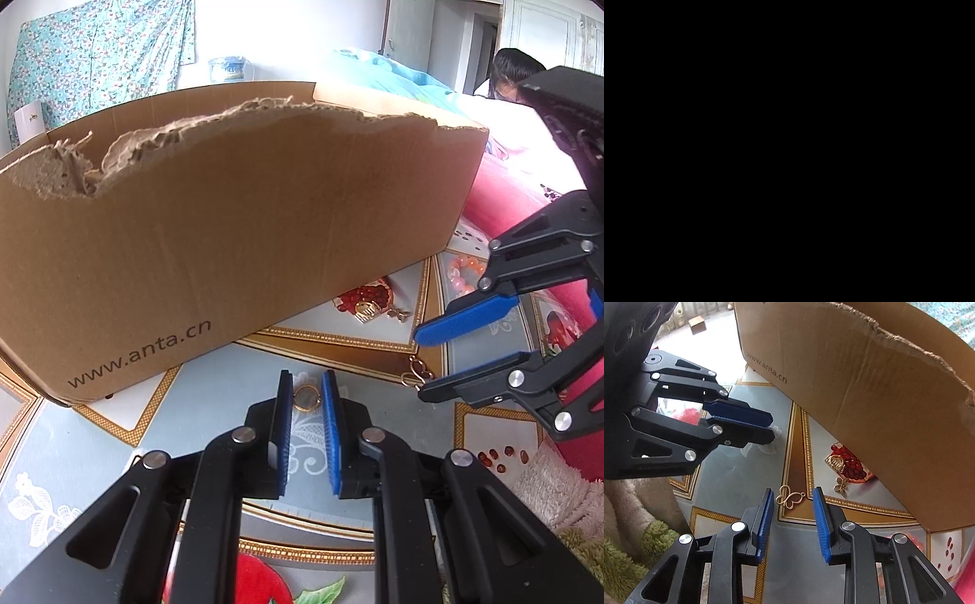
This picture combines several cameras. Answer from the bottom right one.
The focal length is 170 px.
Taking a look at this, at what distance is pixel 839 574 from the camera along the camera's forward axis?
105mm

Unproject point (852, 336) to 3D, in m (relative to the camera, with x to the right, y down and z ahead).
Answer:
(0.034, -0.063, 0.074)

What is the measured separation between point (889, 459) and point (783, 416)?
0.105 meters

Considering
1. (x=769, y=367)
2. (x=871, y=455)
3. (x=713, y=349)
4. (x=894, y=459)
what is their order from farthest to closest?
(x=713, y=349) → (x=769, y=367) → (x=871, y=455) → (x=894, y=459)

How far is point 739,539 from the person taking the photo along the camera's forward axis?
73mm

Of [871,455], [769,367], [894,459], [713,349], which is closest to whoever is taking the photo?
[894,459]

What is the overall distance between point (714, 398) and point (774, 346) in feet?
0.229

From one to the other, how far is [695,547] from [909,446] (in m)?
0.132

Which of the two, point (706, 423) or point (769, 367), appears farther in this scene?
point (769, 367)

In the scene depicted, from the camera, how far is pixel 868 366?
0.080m

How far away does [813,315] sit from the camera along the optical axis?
3.19 inches

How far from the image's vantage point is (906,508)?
0.123 m

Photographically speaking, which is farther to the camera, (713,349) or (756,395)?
(713,349)

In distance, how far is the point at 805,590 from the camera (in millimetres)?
99

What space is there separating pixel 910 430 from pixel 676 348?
39.2cm

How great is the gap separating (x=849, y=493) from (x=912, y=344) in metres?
0.117

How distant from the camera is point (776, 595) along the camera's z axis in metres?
0.097

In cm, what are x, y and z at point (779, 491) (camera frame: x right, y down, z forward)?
(-0.8, 3.0, 13.5)

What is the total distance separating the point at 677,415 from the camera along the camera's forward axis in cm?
16.9

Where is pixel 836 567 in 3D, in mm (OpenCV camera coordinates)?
(34, 87, 107)

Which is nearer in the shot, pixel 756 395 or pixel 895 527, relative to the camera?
pixel 895 527

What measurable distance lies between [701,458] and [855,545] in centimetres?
9.9

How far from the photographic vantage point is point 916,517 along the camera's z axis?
0.117 meters
